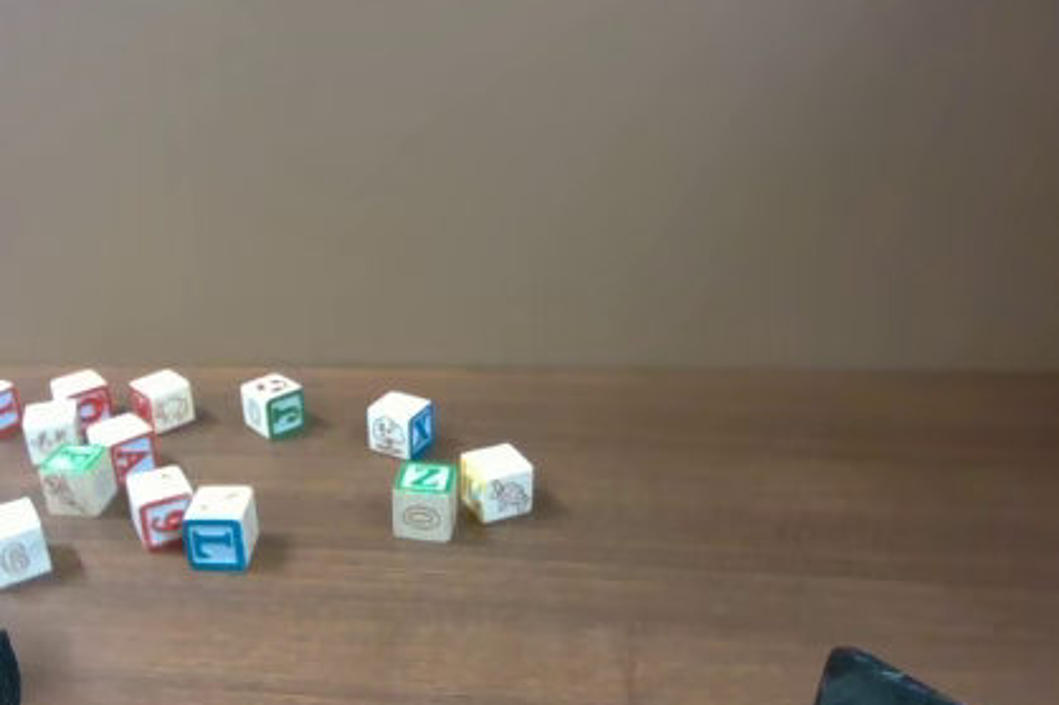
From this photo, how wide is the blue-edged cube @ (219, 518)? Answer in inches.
1.4 inches

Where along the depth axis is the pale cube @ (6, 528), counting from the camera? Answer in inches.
15.8 inches

